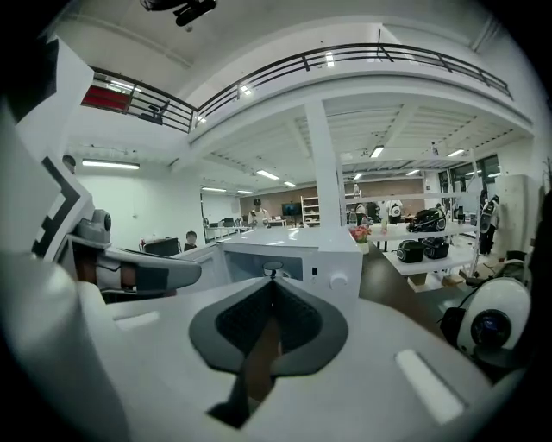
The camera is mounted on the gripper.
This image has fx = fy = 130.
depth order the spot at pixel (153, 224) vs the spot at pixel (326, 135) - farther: The spot at pixel (153, 224)
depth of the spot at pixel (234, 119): 5 ft
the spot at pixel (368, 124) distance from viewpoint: 6 ft
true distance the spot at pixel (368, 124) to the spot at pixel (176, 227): 16 ft
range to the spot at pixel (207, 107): 7 ft
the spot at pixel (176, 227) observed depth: 10 ft
